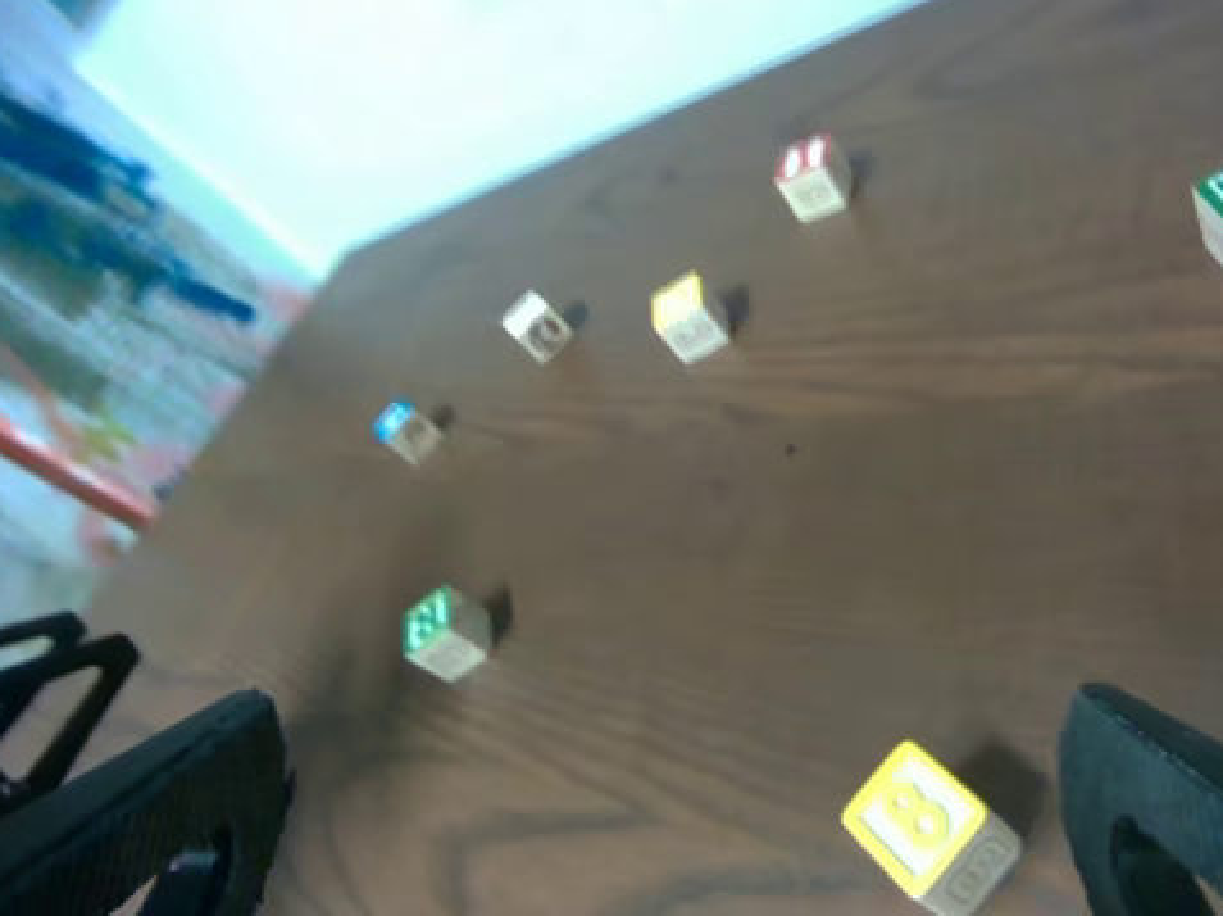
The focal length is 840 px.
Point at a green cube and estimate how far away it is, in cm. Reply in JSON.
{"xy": [447, 622], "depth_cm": 39.4}
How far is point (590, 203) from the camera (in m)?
0.668
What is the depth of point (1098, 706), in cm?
8.6
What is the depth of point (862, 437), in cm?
34.8
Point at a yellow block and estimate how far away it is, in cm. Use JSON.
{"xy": [675, 301], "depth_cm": 43.9}
